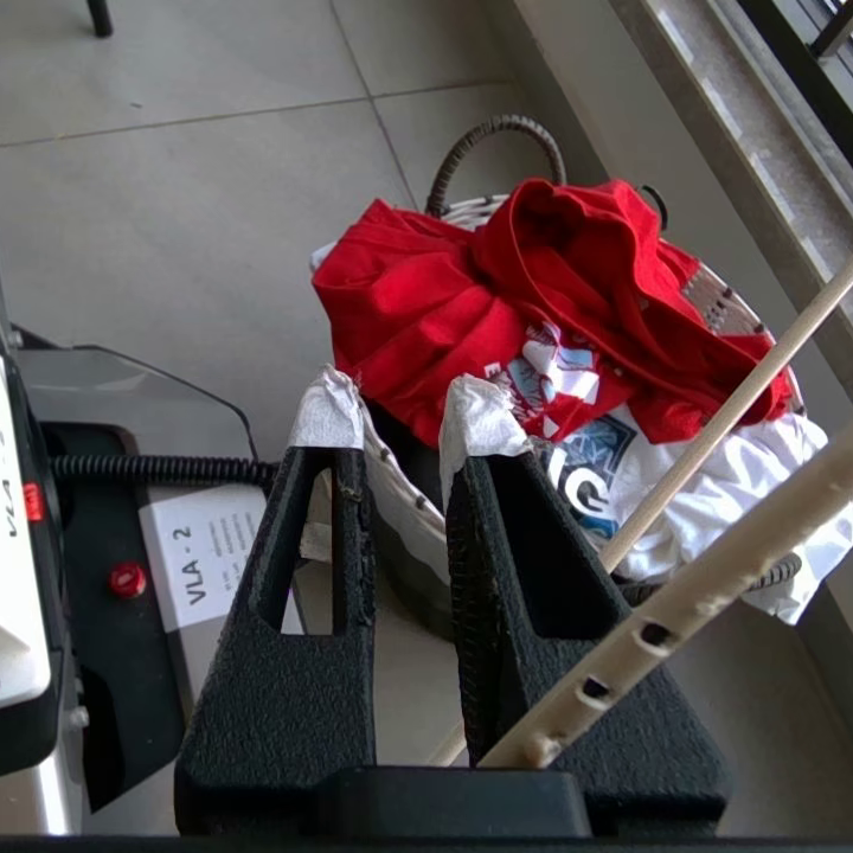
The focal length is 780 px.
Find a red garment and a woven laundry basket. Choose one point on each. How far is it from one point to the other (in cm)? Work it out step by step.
Red garment: at (436, 292), depth ≈ 57.8 cm
Woven laundry basket: at (399, 457), depth ≈ 59.3 cm
Difference in the image plane ≈ 12.7 cm
Depth difference = 59.3 − 57.8 = 1.5 cm
Straight-line distance = √(difference in the image plane² + depth difference²) = √(12.7² + 1.5²) = 12.8 cm
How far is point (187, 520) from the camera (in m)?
0.622
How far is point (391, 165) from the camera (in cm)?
113.4
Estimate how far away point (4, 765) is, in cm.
36.4
